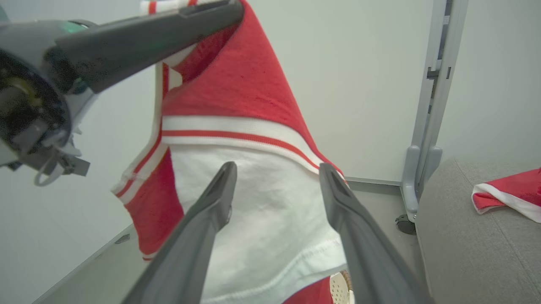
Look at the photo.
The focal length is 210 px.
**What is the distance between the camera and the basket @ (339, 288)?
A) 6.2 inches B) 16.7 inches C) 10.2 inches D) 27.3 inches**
B)

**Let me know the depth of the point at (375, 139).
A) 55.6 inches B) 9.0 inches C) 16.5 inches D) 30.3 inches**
D)

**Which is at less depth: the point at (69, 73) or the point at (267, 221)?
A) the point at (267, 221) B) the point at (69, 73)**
B)

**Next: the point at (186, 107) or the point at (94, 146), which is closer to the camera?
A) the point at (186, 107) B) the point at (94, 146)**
A)

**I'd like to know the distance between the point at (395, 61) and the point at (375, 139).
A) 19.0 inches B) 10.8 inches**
B)

